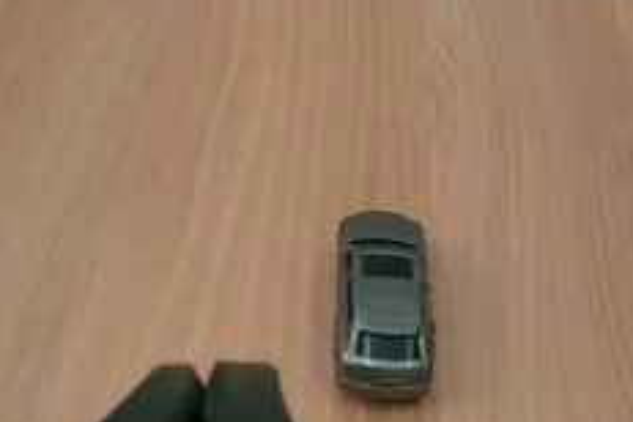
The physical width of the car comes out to one inch.
